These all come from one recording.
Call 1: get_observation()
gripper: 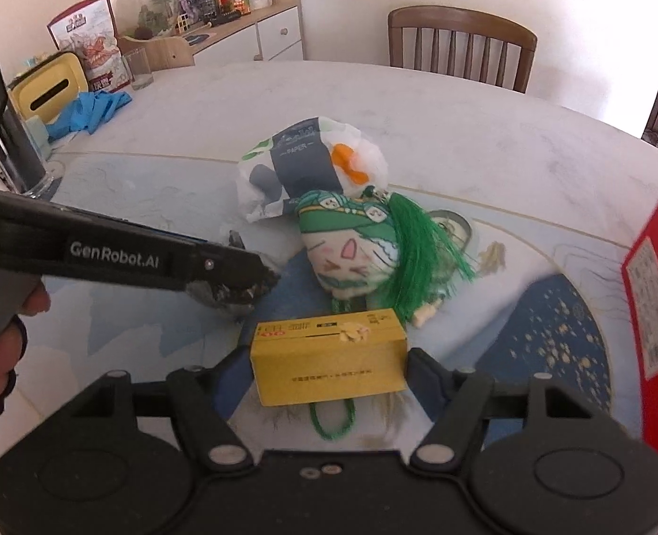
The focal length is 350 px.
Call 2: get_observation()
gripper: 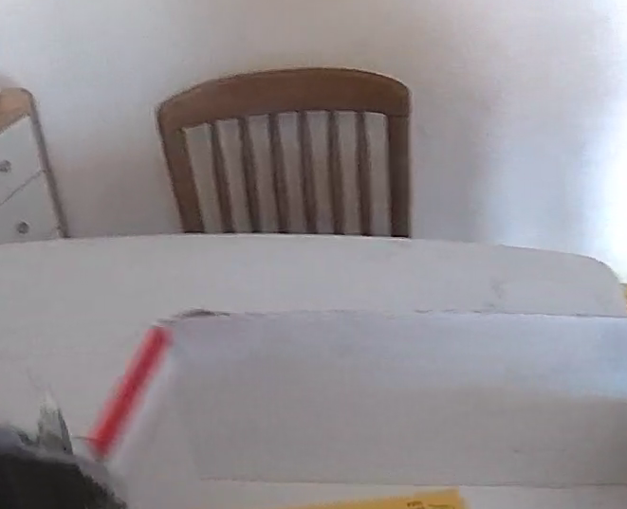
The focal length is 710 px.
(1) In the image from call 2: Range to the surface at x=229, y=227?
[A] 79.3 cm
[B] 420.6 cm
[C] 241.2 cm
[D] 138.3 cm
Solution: D
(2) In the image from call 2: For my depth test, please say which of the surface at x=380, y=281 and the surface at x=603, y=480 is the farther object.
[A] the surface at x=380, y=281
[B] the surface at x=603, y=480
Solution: A
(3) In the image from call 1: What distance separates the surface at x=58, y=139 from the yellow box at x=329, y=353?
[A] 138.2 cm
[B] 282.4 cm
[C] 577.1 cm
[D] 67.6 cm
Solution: D
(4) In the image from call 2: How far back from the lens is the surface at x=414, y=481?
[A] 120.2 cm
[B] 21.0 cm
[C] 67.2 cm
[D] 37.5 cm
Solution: D
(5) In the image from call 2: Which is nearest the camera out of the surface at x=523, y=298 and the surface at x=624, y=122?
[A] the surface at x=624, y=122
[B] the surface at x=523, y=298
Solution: B
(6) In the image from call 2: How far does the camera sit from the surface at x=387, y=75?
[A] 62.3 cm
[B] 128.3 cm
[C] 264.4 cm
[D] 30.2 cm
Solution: B
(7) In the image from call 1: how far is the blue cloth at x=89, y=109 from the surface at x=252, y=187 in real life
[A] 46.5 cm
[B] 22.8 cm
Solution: A
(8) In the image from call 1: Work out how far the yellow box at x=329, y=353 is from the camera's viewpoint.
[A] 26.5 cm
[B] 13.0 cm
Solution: B
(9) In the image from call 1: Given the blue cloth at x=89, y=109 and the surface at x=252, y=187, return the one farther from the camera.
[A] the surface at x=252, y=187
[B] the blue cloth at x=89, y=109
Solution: B
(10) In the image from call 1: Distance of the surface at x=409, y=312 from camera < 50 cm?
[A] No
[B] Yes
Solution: B
